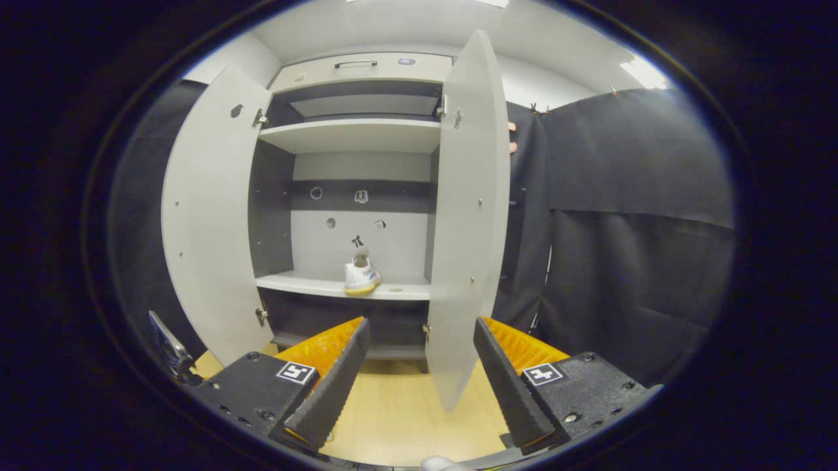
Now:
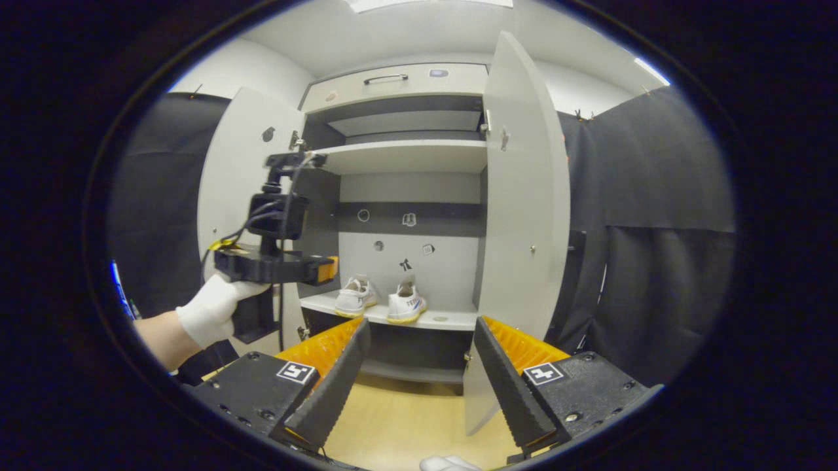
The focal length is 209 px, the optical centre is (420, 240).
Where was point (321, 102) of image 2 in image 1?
[290, 82]
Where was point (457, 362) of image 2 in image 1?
[417, 336]
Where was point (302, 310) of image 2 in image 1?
[258, 290]
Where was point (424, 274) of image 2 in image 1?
[376, 248]
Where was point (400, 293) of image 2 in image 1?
[355, 264]
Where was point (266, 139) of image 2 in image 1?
[233, 114]
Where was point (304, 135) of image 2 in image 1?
[268, 113]
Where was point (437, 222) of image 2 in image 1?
[388, 199]
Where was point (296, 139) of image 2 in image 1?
[260, 117]
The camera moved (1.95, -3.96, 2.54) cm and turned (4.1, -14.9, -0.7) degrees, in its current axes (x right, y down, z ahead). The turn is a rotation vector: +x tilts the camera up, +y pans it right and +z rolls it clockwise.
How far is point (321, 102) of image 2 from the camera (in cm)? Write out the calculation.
Match in image 1: (290, 82)
Lens distortion: too large to triangulate
Depth ≈ 39.2 cm
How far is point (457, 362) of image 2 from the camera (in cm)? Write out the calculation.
Match in image 1: (417, 336)
Lens distortion: too large to triangulate
Depth ≈ 51.4 cm
